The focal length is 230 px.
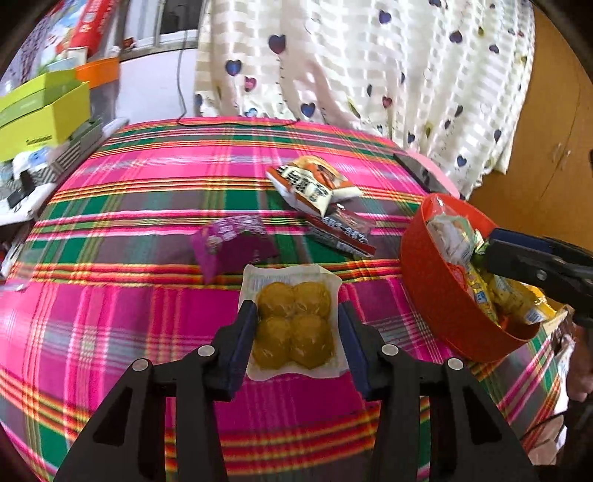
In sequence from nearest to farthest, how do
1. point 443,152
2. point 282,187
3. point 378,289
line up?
point 378,289, point 282,187, point 443,152

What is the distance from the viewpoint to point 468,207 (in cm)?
26.0

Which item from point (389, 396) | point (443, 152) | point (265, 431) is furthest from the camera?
point (443, 152)

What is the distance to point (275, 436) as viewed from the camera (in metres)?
0.103

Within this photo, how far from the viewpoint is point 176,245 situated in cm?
18.7

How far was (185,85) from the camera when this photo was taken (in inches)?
19.09

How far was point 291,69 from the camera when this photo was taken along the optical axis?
475 mm

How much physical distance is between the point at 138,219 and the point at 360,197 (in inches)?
10.98

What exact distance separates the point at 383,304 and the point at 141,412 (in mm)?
188

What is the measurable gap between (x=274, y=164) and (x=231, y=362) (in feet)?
0.985

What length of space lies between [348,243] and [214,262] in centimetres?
11.4

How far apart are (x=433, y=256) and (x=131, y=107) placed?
85.1 centimetres

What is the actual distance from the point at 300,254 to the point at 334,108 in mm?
538

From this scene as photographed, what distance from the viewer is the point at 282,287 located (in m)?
0.128

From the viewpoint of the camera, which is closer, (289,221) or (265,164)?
(289,221)

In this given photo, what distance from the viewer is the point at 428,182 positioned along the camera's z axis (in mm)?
395

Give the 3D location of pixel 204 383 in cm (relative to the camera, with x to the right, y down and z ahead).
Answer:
(-2.9, 4.4, 6.0)

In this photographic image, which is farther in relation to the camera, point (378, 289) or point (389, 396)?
point (378, 289)

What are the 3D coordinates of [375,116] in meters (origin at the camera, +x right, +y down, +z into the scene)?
(0.272, -0.445, 0.639)

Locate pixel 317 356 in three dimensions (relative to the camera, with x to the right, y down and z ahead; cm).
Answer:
(1.1, 5.4, 10.6)

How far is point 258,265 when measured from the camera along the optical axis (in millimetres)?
189

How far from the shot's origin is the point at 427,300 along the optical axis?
17.2cm

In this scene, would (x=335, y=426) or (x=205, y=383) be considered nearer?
(x=205, y=383)
